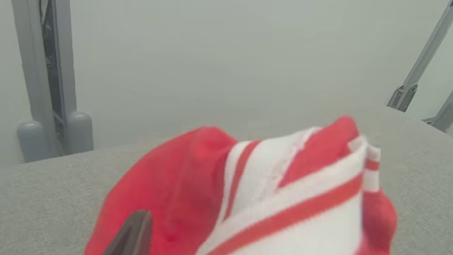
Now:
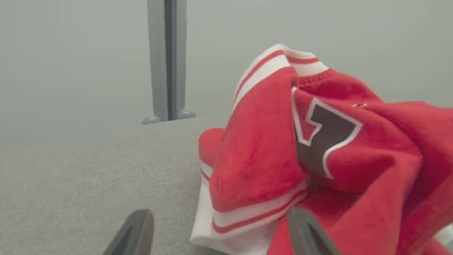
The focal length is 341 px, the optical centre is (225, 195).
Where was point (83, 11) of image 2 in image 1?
out of view
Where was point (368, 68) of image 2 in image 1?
[296, 66]
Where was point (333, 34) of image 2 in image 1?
[260, 26]
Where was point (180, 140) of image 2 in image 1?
[15, 233]
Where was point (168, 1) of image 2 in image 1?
out of view
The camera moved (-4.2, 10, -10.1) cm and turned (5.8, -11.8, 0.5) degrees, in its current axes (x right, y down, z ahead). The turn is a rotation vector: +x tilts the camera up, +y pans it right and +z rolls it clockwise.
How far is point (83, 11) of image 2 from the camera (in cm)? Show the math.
Match in image 1: out of view, so can't triangulate
Depth ≈ 52.4 cm
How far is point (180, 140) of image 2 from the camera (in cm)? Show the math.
Match in image 1: (15, 233)
Lens distortion: small
Without the rotation = (15, 233) rotated by (-5.8, 11.8, -0.5) degrees = (100, 265)
Disparity in y = 265 − 140 = 125 px
Pixels from centre = 265 − 195 = 70 px
Depth = (focal length × move down − pixels from centre × move ahead) / disparity = (341 × 10 − 70 × (-10.1)) / 125 = (3410 − (-707)) / 125 = 4117 / 125 = 32.9 cm
